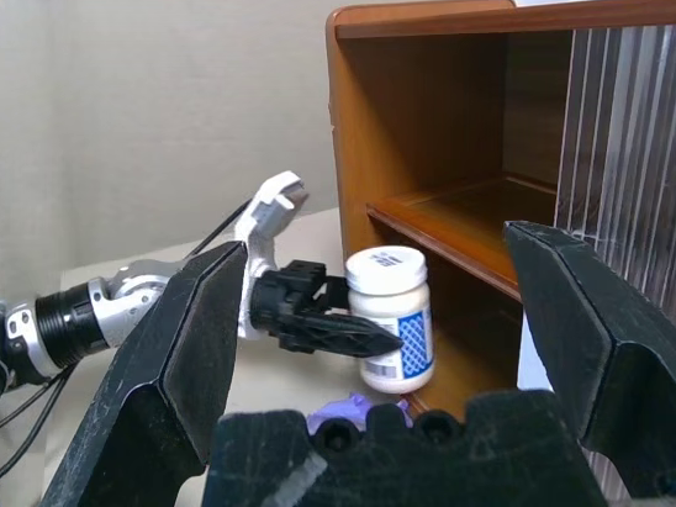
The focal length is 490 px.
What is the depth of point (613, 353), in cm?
6.7
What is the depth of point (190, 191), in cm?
81.3
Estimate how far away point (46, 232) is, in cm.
75.6
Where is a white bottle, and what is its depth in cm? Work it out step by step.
Location: (387, 275)
Opposite edges: (384, 247), (399, 392)
Size in pixels = √((399 − 384)² + (392 − 247)²) = 146 px
Actual size ≈ 10.2 cm
Depth = focal length × actual size ÷ size in pixels = 490 × 10.2 ÷ 146 = 34.2 cm
